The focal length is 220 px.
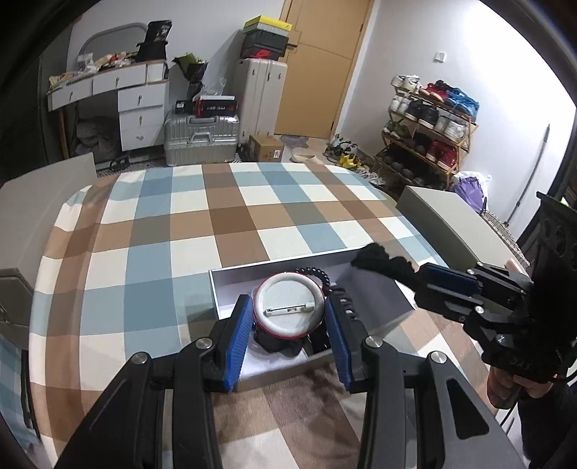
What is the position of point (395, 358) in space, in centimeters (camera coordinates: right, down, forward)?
(3.9, 4.1, 6.7)

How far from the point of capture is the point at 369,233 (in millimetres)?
391

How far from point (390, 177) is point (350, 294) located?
1.585m

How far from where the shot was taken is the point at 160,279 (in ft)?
0.763

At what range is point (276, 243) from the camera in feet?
1.048

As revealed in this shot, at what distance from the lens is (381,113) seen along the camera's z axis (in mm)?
1721

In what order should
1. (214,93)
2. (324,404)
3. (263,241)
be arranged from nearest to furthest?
(324,404), (263,241), (214,93)

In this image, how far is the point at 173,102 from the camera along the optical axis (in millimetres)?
1364

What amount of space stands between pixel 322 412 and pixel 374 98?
239.9cm

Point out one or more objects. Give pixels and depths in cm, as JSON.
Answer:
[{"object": "clip", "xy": [379, 261], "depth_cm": 11.8}, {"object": "open grey box", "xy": [374, 296], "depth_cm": 24.8}, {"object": "shoe rack", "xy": [428, 122], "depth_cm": 107.2}]

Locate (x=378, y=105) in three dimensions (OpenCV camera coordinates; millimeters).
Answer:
(872, -1378, 1727)

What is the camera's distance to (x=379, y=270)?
122 millimetres

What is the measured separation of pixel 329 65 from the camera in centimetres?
165.4

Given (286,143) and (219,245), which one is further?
(286,143)

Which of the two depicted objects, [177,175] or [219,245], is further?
[177,175]

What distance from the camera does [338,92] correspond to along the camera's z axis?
192.8 centimetres

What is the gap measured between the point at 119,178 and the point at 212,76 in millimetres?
1704

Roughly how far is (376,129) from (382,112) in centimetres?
19.1
